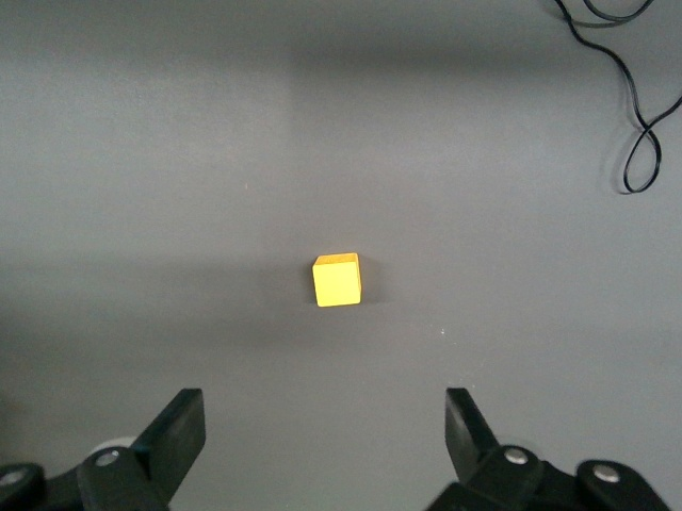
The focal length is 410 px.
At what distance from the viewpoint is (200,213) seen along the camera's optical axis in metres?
0.52

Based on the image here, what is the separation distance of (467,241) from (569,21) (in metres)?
0.27

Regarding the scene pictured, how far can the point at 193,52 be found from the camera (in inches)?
18.99

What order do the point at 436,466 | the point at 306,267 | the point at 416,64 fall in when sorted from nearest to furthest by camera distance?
the point at 416,64 → the point at 306,267 → the point at 436,466

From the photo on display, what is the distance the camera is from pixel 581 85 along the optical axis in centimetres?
46.5

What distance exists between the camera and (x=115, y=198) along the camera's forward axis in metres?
0.53

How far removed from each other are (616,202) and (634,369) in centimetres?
22.2

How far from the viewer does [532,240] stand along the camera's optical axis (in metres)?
0.51

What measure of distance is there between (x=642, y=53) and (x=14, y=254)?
81.2 centimetres

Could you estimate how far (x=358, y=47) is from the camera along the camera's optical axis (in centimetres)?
47.1

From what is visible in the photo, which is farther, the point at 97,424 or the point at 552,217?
the point at 97,424

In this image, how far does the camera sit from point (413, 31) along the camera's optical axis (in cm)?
46.4

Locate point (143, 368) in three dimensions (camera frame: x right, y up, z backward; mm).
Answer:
(-281, -157, -574)

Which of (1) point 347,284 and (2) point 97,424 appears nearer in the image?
(1) point 347,284

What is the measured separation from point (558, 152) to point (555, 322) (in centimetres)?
21.1

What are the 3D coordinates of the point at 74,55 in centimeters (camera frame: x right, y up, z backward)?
(-32.4, 24.2, -49.1)

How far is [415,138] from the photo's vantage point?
488mm

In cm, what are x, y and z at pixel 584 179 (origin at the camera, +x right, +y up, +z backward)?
(28.6, 9.2, -48.6)

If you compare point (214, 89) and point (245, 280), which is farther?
point (245, 280)

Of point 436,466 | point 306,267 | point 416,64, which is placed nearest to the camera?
point 416,64

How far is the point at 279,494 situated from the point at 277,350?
0.754 ft

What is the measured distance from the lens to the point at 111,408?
0.59 metres

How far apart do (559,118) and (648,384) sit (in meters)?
0.36
